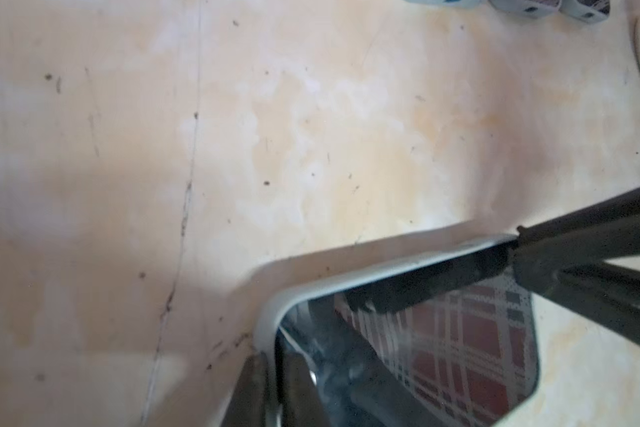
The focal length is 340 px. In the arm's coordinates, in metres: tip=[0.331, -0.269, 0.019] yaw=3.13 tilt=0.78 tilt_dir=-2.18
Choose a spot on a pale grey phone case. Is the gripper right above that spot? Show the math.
Pale grey phone case: pixel (399, 268)
Going straight down, the gripper lands at: (252, 363)
Error right in the picture ≈ 0.054 m
Error up in the picture ≈ 0.026 m
Picture right, in the arm's axes = (cos(yaw), sin(yaw)) = (cos(3.13), sin(3.13)) = (-1.000, 0.012)
Picture up, in the arm's axes = (-sin(yaw), cos(yaw)) = (-0.012, -1.000)
Move = error right × picture right + error up × picture up = 0.054 × (-1.000, 0.012) + 0.026 × (-0.012, -1.000) = (-0.054, -0.025) m
Goal = tip + move = (0.331, -0.269) + (-0.054, -0.025) = (0.277, -0.294) m
Length of the move = √((-0.054)² + (-0.025)²) = 0.060 m
Lined up (within 0.02 m)? 0.060 ≥ 0.02, so no
